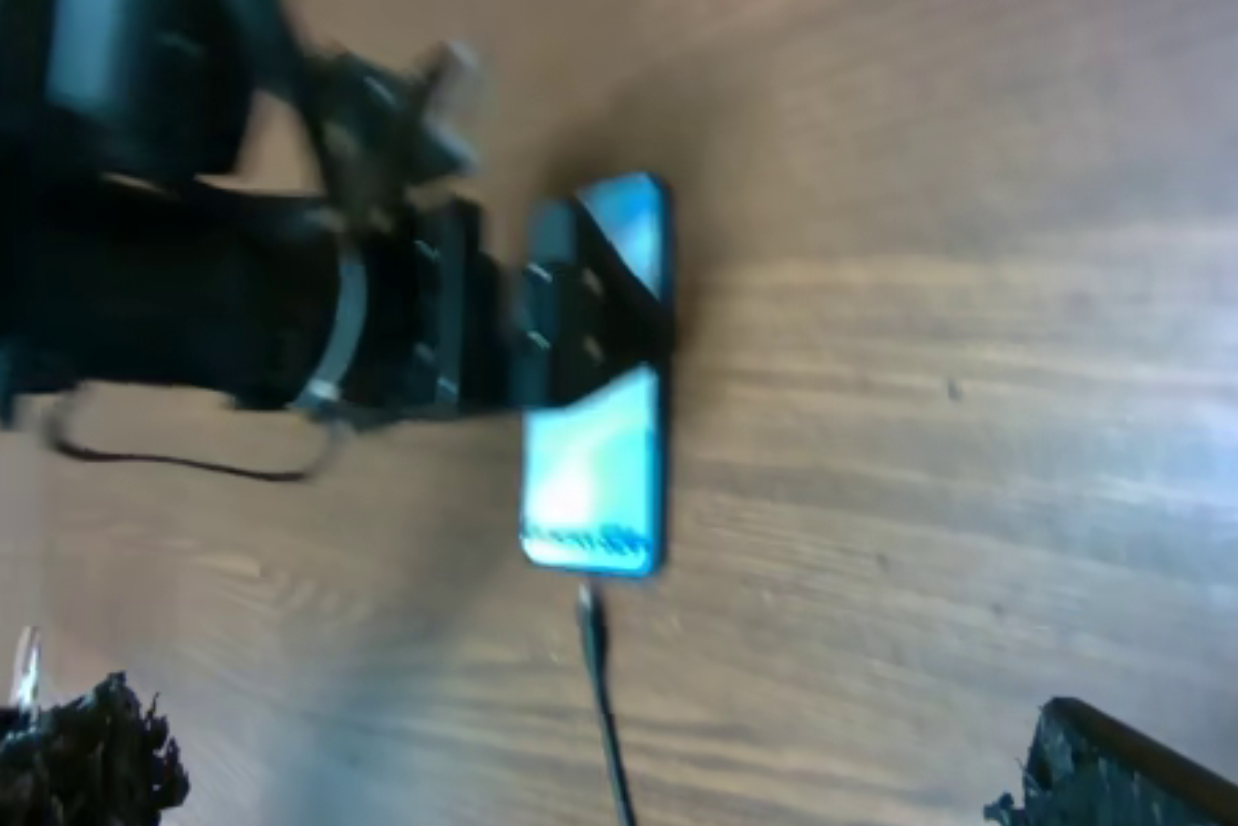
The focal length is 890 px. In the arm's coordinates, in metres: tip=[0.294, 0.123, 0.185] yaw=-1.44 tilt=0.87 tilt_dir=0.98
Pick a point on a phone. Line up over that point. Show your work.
Phone: at (594, 441)
Going straight down, the gripper lands at: (1083, 598)
Offset right in the picture ≈ -0.179 m
Offset up in the picture ≈ 0.050 m
Picture right, in the arm's axes = (cos(yaw), sin(yaw)) = (cos(-1.44), sin(-1.44)) = (0.130, -0.991)
Picture up, in the arm's axes = (-sin(yaw), cos(yaw)) = (0.991, 0.130)
Move = offset right × picture right + offset up × picture up = -0.179 × (0.130, -0.991) + 0.050 × (0.991, 0.130) = (0.026, 0.184) m
Target = tip + move = (0.294, 0.123) + (0.026, 0.184) = (0.320, 0.307) m
Length of the move = √(0.026² + 0.184²) = 0.186 m
Already lined up (within 0.02 m)? 0.186 ≥ 0.02, so no
